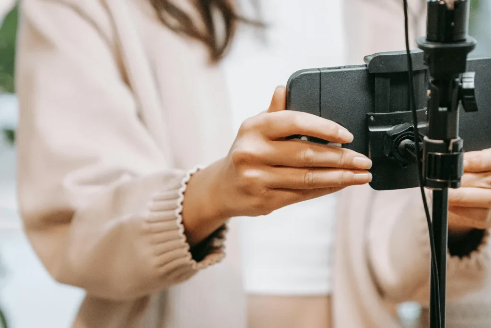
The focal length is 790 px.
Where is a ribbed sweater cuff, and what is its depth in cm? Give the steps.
Pixel: (175, 237)
Edges: (164, 191), (190, 277)
Span in the image = √((190 − 164)² + (277 − 191)²) = 90 px
Physical span ≈ 9.5 cm
Depth = focal length × physical span ÷ span in the image = 790 × 9.5 ÷ 90 = 83.4 cm
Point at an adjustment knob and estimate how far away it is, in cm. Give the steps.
Pixel: (468, 91)
Edges: (467, 72), (469, 111)
Span in the image = √((469 − 467)² + (111 − 72)²) = 39 px
Physical span ≈ 3.0 cm
Depth = focal length × physical span ÷ span in the image = 790 × 3.0 ÷ 39 = 60.8 cm
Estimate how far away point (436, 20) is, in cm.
58.8
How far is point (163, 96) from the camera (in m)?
1.003
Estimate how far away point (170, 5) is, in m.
1.012
